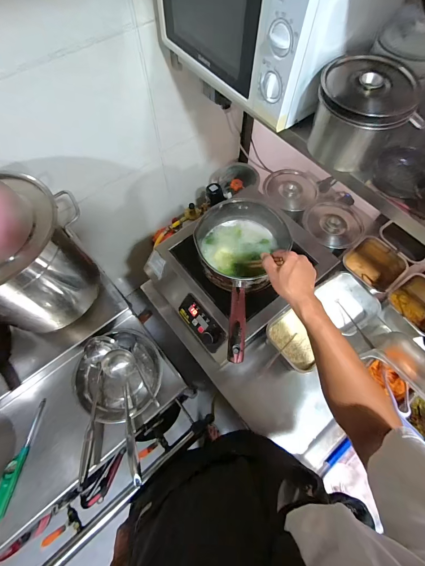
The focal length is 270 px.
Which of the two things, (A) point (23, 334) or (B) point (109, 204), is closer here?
(A) point (23, 334)

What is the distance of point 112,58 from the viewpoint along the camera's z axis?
74.5 cm

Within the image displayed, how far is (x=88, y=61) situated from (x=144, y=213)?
562 mm

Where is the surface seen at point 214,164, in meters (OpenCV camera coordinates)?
(0.011, -0.561, 1.260)

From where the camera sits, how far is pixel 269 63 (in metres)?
0.51

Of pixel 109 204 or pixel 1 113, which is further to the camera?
pixel 109 204

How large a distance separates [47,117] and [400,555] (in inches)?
43.34

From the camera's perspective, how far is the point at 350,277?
0.76m

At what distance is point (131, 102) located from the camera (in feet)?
2.72

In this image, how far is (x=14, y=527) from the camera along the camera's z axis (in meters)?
0.64

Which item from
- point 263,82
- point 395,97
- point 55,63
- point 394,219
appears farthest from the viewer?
point 55,63

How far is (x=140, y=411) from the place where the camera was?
0.72 metres

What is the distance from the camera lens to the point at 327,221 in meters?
0.82

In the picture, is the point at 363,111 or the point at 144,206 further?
the point at 144,206

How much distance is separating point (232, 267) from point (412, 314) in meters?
0.54

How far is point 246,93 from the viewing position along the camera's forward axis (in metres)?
0.60

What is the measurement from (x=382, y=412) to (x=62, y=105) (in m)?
1.06

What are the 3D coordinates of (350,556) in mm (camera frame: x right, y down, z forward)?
(114, 225, 219)

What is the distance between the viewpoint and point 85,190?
880 millimetres

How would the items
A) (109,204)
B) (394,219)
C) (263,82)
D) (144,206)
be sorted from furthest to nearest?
(144,206), (109,204), (394,219), (263,82)

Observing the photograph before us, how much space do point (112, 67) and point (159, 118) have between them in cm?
19.2

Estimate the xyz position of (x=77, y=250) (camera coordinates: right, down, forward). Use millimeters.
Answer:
(-335, -80, 663)

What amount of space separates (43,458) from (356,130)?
1089mm
